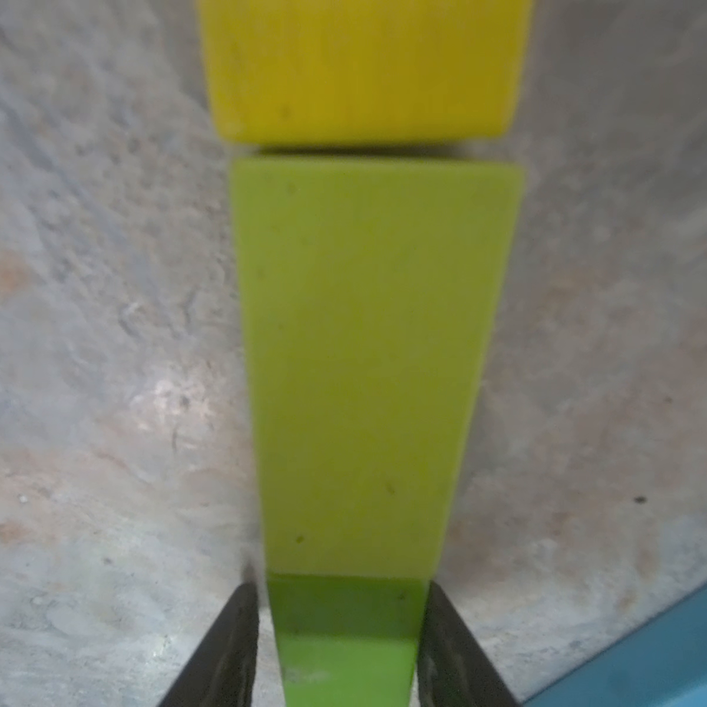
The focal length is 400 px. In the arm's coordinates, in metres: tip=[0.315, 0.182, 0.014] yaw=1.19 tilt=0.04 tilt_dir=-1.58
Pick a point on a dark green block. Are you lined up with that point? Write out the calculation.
Dark green block: pixel (344, 643)
Where the gripper would land: (338, 601)
Offset right in the picture ≈ 0.001 m
Offset up in the picture ≈ 0.007 m, after correcting for the viewing angle (in raw pixels, the point is below the landing spot)
Picture right, in the arm's axes = (cos(yaw), sin(yaw)) = (cos(1.19), sin(1.19)) = (0.372, 0.928)
Picture up, in the arm's axes = (-sin(yaw), cos(yaw)) = (-0.928, 0.372)
Move = offset right · picture right + offset up · picture up = 0.001 · (0.372, 0.928) + 0.007 · (-0.928, 0.372) = (-0.006, 0.004) m
New position = tip + move = (0.315, 0.182) + (-0.006, 0.004) = (0.309, 0.186) m
Length of the move = √((-0.006)² + 0.004²) = 0.007 m
Lined up (within 0.02 m)? 0.007 < 0.02, so yes
